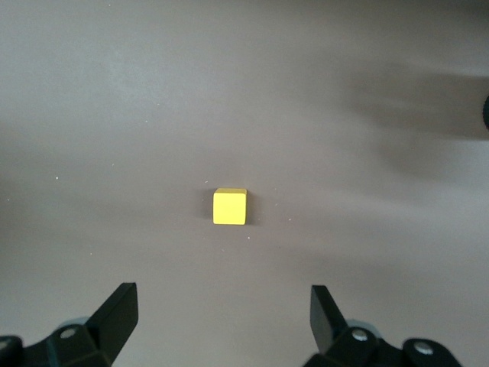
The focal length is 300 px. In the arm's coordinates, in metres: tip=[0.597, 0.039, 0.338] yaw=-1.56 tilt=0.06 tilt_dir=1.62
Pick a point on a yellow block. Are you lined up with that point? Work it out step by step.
Yellow block: at (230, 200)
Going straight down, the gripper lands at: (250, 196)
Offset right in the picture ≈ -0.029 m
Offset up in the picture ≈ 0.001 m
Picture right, in the arm's axes = (cos(yaw), sin(yaw)) = (cos(-1.56), sin(-1.56)) = (0.011, -1.000)
Picture up, in the arm's axes = (-sin(yaw), cos(yaw)) = (1.000, 0.011)
Move = offset right * picture right + offset up * picture up = -0.029 * (0.011, -1.000) + 0.001 * (1.000, 0.011) = (0.001, 0.029) m
New position = tip + move = (0.597, 0.039) + (0.001, 0.029) = (0.598, 0.068) m
Distance to move = sqrt(0.001^2 + 0.029^2) = 0.029 m
Lined up (within 0.02 m)? 0.029 >= 0.02, so no
